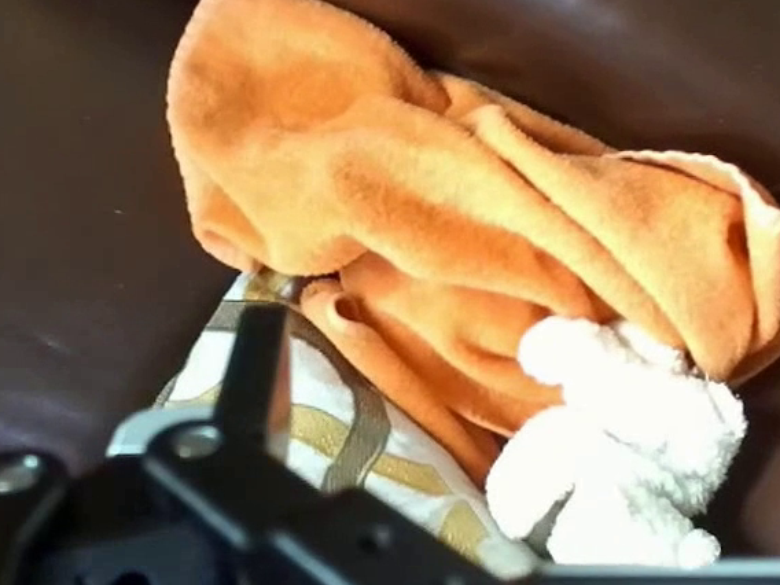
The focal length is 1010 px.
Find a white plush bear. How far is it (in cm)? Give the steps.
Location: (621, 453)
Opposite edges: (521, 427), (727, 470)
Apparent size = √((727 − 521)² + (470 − 427)²) = 210 px
True size ≈ 10.6 cm
Distance from the camera = focal length × true size ÷ apparent size = 1010 × 10.6 ÷ 210 = 51.0 cm
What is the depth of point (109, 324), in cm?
62.3
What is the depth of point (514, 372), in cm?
54.6
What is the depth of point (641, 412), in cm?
51.9
